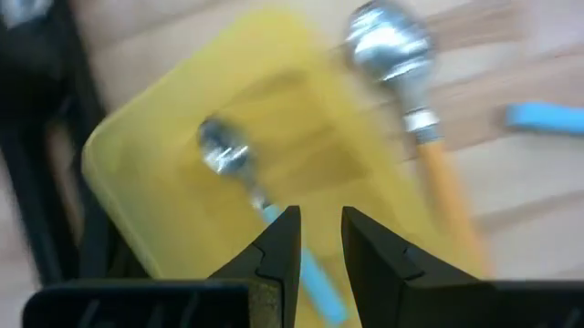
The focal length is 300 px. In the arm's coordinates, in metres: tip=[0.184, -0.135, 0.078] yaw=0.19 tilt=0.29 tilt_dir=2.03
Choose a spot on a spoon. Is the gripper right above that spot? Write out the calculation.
Spoon: pixel (228, 155)
Where the gripper would land: (321, 186)
Offset right in the picture: about -0.060 m
Offset up in the picture: about 0.022 m
Picture right, in the arm's axes = (cos(yaw), sin(yaw)) = (cos(0.19), sin(0.19)) = (0.982, 0.189)
Picture up, in the arm's axes = (-sin(yaw), cos(yaw)) = (-0.189, 0.982)
Move = offset right * picture right + offset up * picture up = -0.060 * (0.982, 0.189) + 0.022 * (-0.189, 0.982) = (-0.063, 0.010) m
Goal = tip + move = (0.184, -0.135) + (-0.063, 0.010) = (0.121, -0.125) m
Distance to move = sqrt((-0.063)^2 + 0.010^2) = 0.064 m
Lined up (within 0.02 m)? 0.064 >= 0.02, so no
